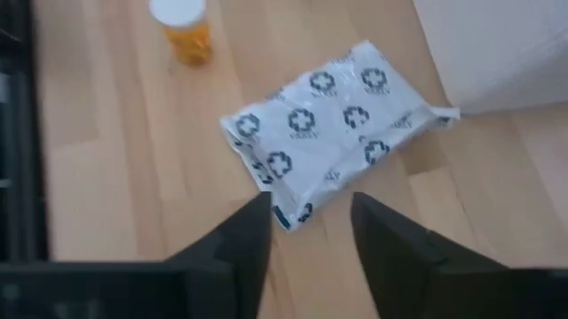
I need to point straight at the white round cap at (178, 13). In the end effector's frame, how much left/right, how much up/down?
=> The in-plane displacement from the gripper axis to the white round cap at (178, 13) amounts to 3.8 in to the left and 3.4 in up.
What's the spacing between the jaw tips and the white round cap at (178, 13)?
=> About 8.3 in from the white round cap at (178, 13).
